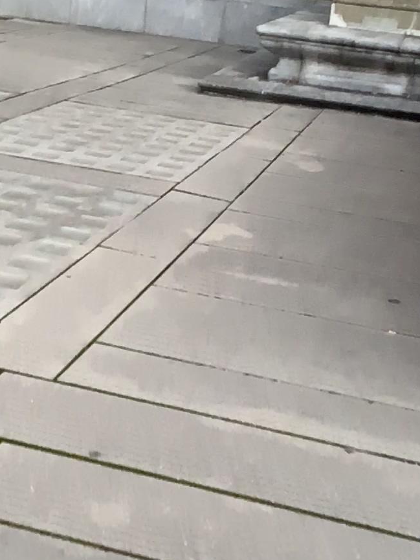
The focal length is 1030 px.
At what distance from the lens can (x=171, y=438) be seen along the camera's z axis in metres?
3.34

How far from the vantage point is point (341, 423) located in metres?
3.57

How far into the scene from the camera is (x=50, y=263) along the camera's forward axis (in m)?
4.74

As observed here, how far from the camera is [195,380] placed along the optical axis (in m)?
3.76

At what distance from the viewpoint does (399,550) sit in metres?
2.89

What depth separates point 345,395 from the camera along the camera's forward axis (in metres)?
3.79

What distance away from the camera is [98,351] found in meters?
3.90

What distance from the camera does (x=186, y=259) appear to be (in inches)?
196

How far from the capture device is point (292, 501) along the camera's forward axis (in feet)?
10.0
